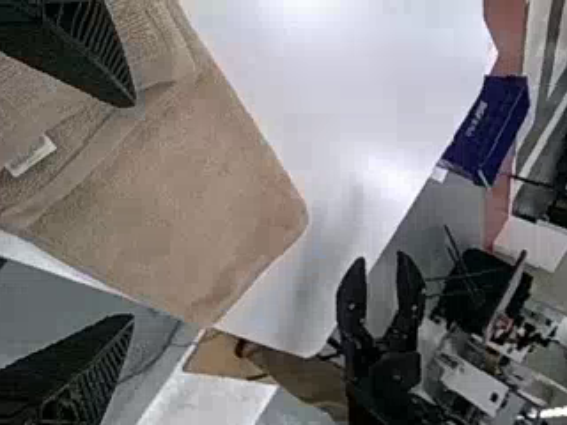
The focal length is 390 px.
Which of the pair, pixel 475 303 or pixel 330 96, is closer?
pixel 330 96

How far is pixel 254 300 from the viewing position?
1.410 ft

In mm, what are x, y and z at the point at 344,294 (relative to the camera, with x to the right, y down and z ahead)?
(70, 94, 438)

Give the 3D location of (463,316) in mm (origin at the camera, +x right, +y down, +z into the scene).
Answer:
(1785, 1029, 3760)

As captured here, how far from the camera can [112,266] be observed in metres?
0.284

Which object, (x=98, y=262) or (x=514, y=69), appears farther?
(x=514, y=69)

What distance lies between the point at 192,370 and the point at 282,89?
147.9 cm

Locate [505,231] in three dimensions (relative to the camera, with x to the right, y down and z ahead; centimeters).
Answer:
(342.6, 28.6, 581.3)

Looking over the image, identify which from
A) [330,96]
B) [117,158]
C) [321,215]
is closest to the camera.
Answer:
[117,158]

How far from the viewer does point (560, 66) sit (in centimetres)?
445.1

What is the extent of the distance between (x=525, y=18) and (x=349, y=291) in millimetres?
3707

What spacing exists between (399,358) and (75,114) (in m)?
0.420

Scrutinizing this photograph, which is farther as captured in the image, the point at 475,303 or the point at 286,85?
the point at 475,303

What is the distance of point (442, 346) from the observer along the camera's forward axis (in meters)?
5.152

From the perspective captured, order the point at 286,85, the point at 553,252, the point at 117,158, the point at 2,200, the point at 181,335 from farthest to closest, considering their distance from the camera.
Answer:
1. the point at 553,252
2. the point at 181,335
3. the point at 286,85
4. the point at 117,158
5. the point at 2,200

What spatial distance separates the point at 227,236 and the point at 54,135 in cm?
16.9

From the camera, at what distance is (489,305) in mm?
3425

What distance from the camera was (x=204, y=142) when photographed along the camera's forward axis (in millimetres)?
296

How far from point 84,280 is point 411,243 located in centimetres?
321.2

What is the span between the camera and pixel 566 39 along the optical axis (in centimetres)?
416.8

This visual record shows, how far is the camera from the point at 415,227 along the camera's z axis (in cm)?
317.6

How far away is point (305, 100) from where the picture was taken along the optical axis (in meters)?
0.367

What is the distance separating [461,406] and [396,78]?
608.0 cm
